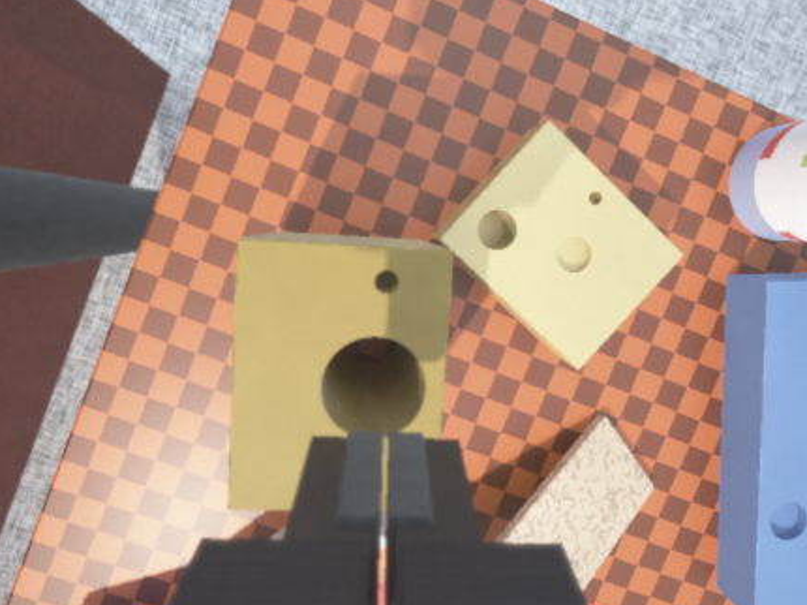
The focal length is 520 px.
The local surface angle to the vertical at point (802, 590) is 90°.
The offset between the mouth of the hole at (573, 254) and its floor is 0.004 metres.
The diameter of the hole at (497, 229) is 0.015 metres.
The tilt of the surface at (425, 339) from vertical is 90°.
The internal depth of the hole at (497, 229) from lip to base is 0.018 metres.
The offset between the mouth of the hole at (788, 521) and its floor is 0.005 metres.
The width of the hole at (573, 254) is 0.014 metres.
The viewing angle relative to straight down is 10°.
